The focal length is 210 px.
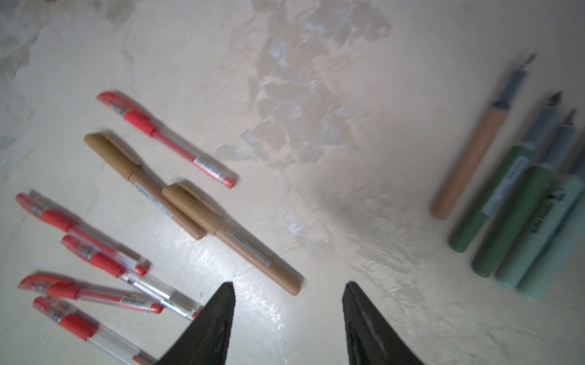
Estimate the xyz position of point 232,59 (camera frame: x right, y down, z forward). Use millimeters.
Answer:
(-49, -98, 179)

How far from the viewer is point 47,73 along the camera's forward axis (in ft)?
0.675

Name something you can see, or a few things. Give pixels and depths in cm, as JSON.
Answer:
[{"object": "bare pens", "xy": [494, 203], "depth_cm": 14.2}]

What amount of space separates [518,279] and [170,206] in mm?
263

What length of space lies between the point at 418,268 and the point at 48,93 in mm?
372

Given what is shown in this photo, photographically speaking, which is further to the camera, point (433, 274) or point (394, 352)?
point (433, 274)

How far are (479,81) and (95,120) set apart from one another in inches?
13.04

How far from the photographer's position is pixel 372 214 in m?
0.162

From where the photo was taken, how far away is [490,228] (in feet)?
0.489

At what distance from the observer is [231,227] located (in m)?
0.176

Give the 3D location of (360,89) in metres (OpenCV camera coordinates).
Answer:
(0.057, -0.068, 0.164)

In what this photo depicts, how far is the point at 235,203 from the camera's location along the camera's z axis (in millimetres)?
178

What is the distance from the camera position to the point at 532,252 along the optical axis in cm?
13.7

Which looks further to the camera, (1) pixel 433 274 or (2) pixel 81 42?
(2) pixel 81 42

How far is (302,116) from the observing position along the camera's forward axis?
0.170m

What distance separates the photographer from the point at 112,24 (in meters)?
0.196

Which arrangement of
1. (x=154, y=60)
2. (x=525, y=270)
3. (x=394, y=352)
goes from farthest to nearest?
(x=154, y=60)
(x=525, y=270)
(x=394, y=352)

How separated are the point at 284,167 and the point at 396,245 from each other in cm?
10.5
